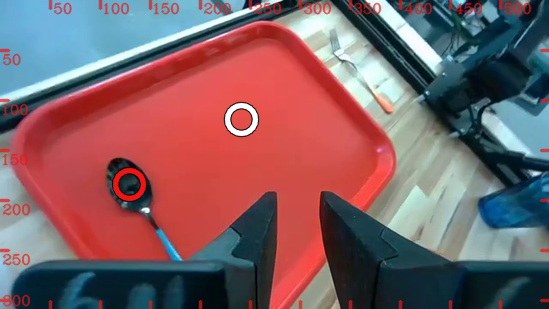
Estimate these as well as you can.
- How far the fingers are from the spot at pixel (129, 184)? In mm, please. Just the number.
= 264
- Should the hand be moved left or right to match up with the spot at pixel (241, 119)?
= left
